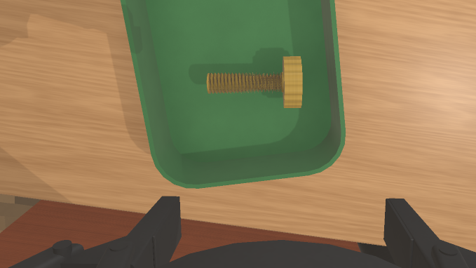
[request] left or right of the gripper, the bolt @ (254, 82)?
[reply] left
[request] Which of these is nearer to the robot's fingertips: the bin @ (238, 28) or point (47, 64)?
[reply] the bin @ (238, 28)
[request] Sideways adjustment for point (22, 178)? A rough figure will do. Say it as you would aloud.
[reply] twenty-seven centimetres to the left
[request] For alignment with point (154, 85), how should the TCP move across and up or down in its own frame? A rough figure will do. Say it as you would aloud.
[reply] twelve centimetres to the left, then two centimetres up
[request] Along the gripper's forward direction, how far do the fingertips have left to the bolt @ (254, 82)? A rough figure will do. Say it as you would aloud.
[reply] twenty-two centimetres
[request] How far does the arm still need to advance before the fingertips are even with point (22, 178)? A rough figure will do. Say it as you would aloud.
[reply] twenty-five centimetres
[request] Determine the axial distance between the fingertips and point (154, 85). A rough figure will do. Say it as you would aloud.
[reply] twenty-three centimetres
